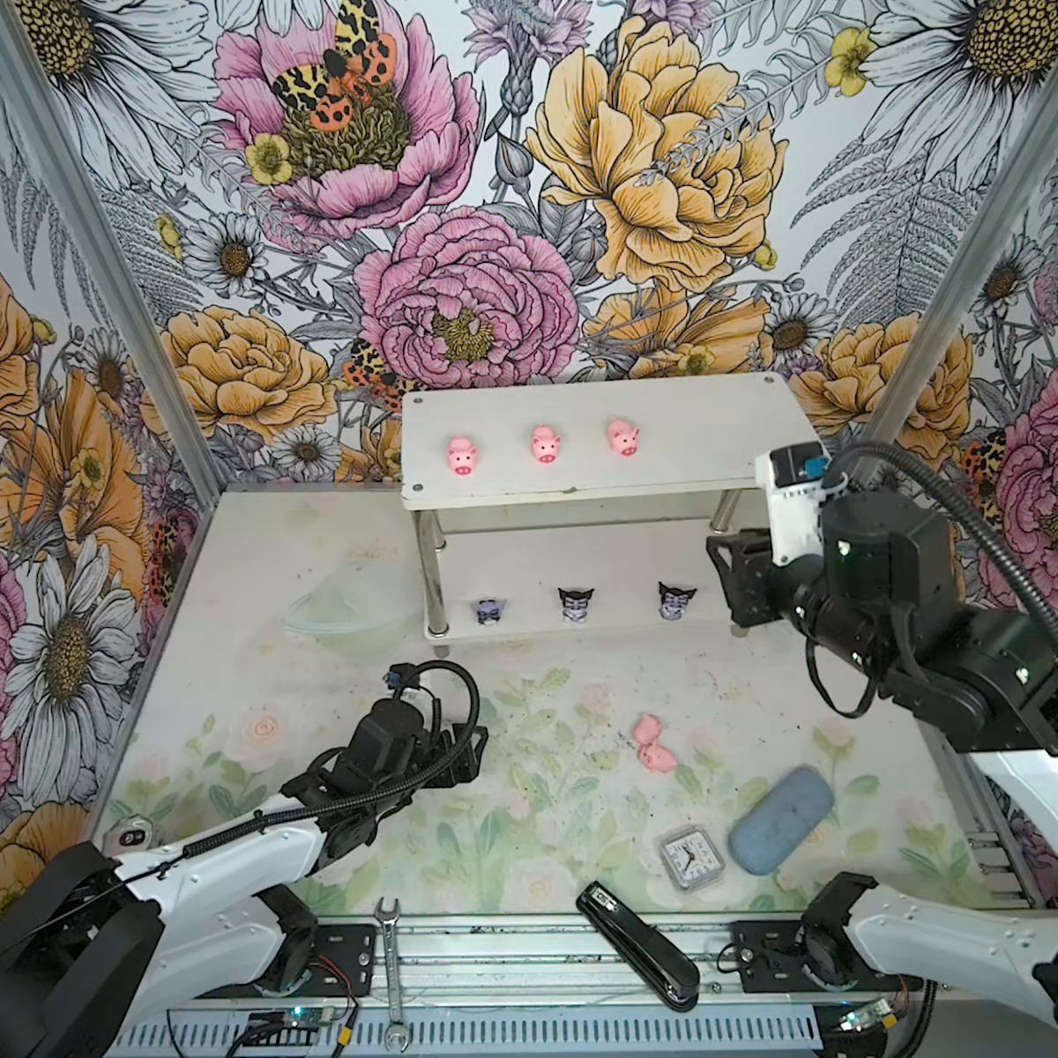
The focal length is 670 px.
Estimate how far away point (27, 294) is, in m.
0.785
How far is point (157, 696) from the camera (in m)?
0.951
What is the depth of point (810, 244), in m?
0.942
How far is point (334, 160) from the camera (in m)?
0.843
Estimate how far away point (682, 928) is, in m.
0.787
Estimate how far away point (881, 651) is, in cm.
45.2
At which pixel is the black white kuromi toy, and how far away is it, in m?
(575, 603), 0.939 m
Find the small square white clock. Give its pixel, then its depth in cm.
(694, 860), 80.5 cm
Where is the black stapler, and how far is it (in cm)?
(652, 959), 70.6 cm
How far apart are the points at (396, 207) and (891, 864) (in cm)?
105.4
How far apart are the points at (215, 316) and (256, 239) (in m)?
0.142
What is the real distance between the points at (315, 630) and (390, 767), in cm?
40.7
